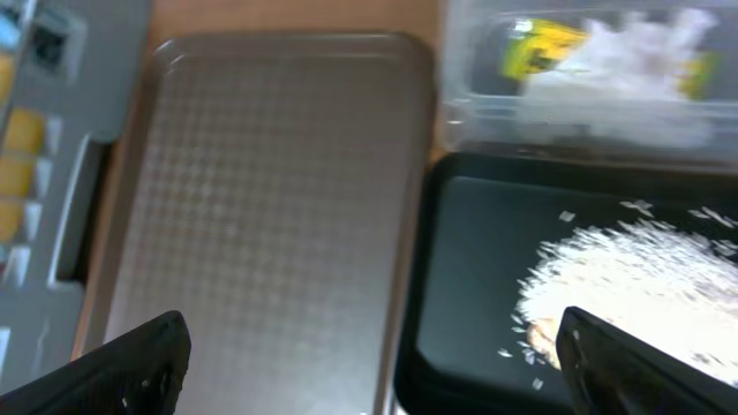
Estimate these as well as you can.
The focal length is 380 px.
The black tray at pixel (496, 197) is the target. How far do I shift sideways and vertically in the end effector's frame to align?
10.1 centimetres right and 4.4 centimetres down

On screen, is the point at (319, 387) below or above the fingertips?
below

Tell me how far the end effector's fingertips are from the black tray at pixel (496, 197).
22.5 centimetres

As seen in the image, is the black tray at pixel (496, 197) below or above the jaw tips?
above

